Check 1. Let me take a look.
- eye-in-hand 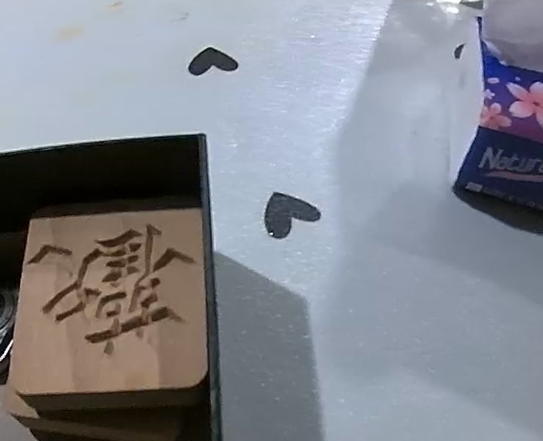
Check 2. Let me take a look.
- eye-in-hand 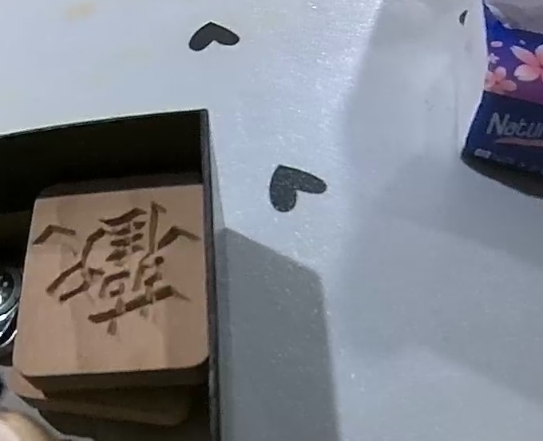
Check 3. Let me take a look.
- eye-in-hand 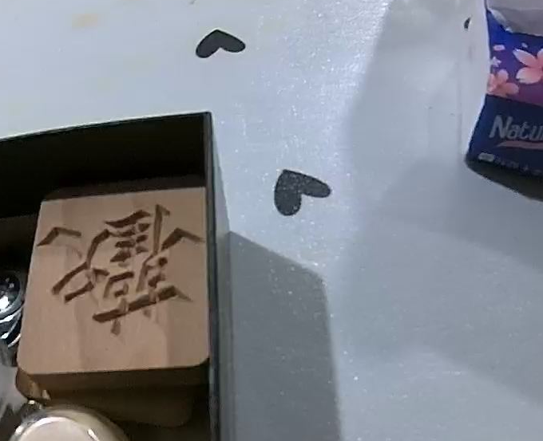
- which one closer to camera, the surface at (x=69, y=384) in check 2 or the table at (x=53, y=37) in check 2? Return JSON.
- {"result": "surface at (x=69, y=384) in check 2"}
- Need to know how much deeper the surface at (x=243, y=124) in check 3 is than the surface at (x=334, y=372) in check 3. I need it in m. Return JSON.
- {"result_m": 0.075}
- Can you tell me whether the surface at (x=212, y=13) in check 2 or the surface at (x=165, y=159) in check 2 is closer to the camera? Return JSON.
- {"result": "surface at (x=165, y=159) in check 2"}
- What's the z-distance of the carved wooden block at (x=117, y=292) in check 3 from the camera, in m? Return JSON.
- {"result_m": 0.187}
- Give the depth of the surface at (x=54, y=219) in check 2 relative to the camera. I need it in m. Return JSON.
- {"result_m": 0.201}
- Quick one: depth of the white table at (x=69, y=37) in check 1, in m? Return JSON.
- {"result_m": 0.347}
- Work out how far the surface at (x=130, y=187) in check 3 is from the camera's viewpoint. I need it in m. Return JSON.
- {"result_m": 0.211}
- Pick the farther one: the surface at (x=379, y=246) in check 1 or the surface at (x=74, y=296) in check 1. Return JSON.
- {"result": "surface at (x=379, y=246) in check 1"}
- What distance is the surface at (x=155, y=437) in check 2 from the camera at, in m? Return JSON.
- {"result_m": 0.196}
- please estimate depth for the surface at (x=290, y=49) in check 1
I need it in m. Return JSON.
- {"result_m": 0.338}
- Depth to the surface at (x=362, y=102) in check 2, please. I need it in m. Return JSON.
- {"result_m": 0.291}
